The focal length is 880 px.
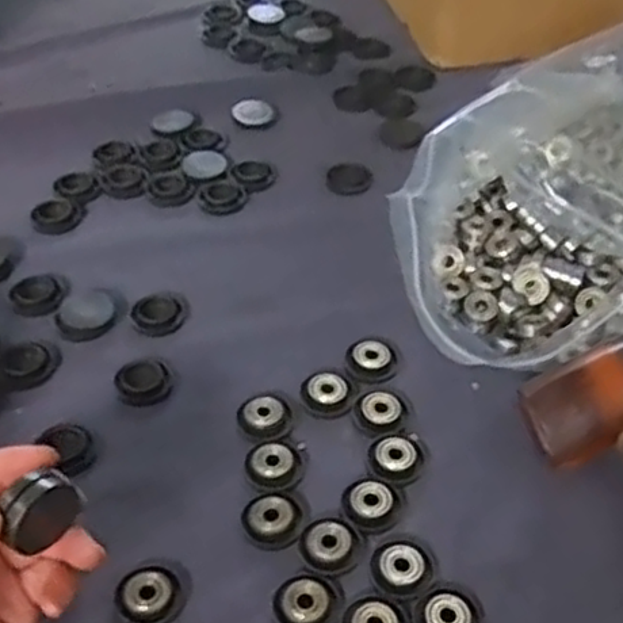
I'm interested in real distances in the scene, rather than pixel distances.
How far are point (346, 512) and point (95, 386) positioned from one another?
173mm

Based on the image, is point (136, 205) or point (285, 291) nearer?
point (285, 291)

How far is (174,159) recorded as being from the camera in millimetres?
696

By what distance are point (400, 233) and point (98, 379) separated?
203mm

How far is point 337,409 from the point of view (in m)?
0.512

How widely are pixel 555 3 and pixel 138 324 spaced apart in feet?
1.616

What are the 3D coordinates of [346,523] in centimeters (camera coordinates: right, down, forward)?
(1.8, 11.2, 45.3)

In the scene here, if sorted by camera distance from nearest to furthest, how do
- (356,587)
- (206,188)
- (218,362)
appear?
(356,587), (218,362), (206,188)

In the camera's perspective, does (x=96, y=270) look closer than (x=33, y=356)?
No

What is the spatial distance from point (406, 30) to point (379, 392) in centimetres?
45.8

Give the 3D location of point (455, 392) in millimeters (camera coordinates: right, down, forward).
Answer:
(88, 49, 526)

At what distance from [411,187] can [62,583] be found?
31.7 centimetres

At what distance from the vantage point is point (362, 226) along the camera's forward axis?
2.106 ft

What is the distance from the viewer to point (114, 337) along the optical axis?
21.93 inches

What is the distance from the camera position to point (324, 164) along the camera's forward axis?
70.2cm

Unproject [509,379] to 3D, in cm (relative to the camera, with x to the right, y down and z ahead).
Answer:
(12.0, 4.2, 52.5)

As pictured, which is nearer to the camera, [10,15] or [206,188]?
[206,188]

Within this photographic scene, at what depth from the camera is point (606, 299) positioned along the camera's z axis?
1.806 ft

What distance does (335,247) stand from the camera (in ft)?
2.055

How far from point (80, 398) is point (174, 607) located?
15.2 cm

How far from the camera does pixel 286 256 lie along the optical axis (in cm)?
61.6

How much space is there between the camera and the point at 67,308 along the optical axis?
56.6 cm

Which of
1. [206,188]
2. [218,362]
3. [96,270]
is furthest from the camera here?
[206,188]
